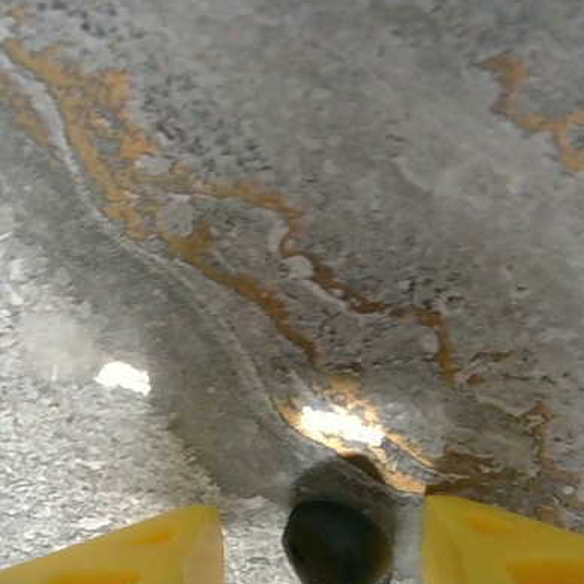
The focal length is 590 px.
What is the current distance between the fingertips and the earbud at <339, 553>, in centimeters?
0.8
